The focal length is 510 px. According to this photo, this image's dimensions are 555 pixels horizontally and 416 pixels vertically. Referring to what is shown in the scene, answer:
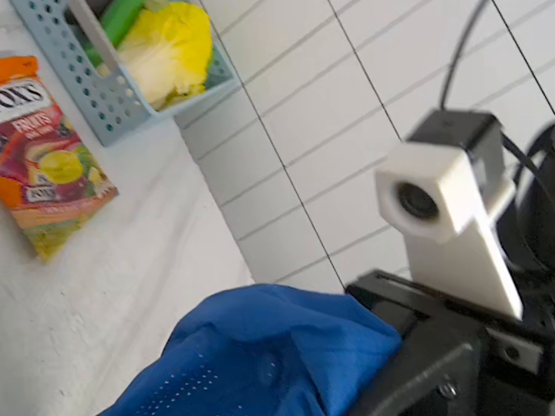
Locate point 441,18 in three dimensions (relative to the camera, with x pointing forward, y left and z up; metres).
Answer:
(0.685, -0.204, 0.228)

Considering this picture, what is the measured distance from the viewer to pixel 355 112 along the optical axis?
0.737 m

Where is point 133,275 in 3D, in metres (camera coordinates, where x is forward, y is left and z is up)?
(0.529, 0.155, -0.068)

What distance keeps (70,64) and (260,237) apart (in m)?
0.391

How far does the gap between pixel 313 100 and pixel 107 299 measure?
415mm

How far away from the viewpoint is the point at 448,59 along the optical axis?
2.262 feet

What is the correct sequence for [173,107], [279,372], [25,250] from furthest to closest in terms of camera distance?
1. [173,107]
2. [25,250]
3. [279,372]

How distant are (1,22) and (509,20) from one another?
23.30 inches

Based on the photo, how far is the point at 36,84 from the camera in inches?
18.86

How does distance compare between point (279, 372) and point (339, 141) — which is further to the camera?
point (339, 141)

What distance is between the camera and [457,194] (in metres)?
0.189

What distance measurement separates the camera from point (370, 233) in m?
0.757

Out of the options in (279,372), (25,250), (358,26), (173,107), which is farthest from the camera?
(358,26)

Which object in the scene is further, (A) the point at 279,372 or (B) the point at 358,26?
(B) the point at 358,26

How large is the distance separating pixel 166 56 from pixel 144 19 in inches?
2.83

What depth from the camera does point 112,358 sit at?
0.454 m

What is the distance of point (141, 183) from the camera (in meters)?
0.615

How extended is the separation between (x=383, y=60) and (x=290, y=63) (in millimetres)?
130

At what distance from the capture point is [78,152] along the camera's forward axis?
47.9cm

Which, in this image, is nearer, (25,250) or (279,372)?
(279,372)

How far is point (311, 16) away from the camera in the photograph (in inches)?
28.85

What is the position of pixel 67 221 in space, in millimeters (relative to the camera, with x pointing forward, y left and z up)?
(440, 191, -11)

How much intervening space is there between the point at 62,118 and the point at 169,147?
23.8cm
